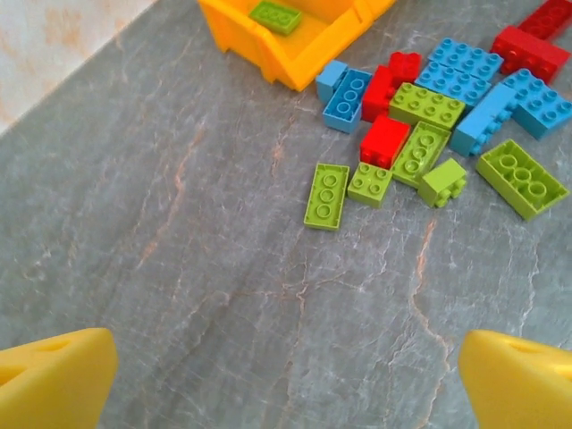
> Which is it in the photo: is the lime green brick at <521, 180> to the left or to the right of the red lego brick at <382, 145>?
Right
> Suppose the gripper extends 0.084 metres forward. Do the fingertips end up short of the point level with the lime green brick at <521, 180>? Reply YES or NO.
YES
